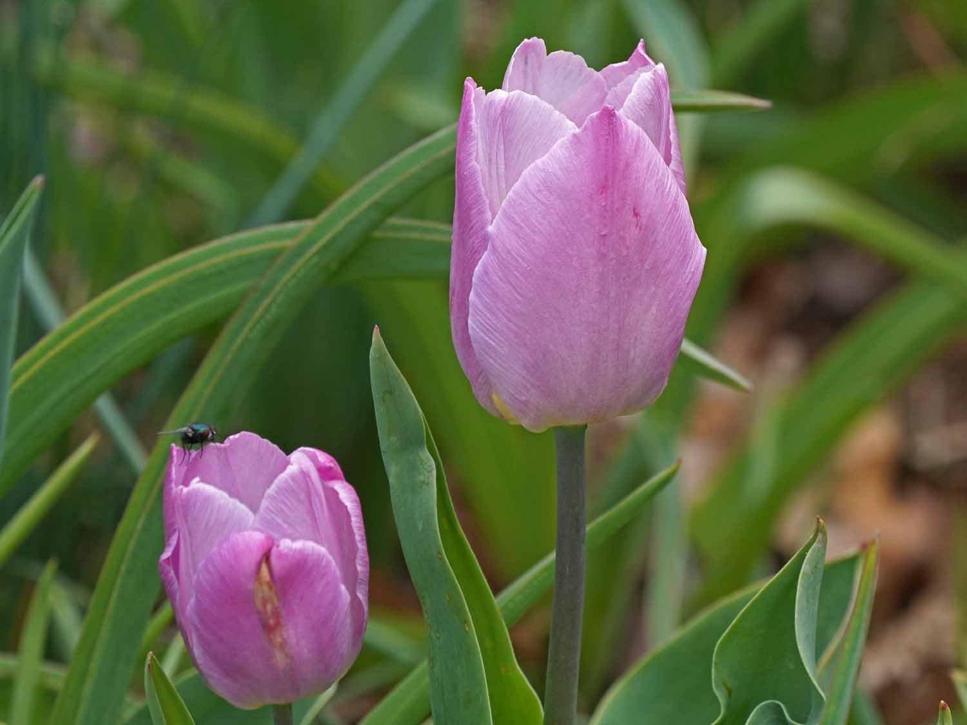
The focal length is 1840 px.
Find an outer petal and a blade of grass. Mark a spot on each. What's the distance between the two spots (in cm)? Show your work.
Outer petal: at (467, 241), depth ≈ 29.8 cm
Blade of grass: at (104, 400), depth ≈ 44.4 cm
Offset in the image plane ≈ 9.3 cm
Depth offset = 44.4 - 29.8 = 14.6 cm
Total distance = √(offset in the image plane² + depth offset²) = √(9.3² + 14.6²) = 17.3 cm
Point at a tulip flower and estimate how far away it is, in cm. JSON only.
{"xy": [568, 238], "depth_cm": 28.7}
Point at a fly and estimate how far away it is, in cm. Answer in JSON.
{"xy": [193, 436], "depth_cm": 32.1}
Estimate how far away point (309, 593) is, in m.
0.290
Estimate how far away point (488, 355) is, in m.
0.296
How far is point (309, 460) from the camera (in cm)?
29.9
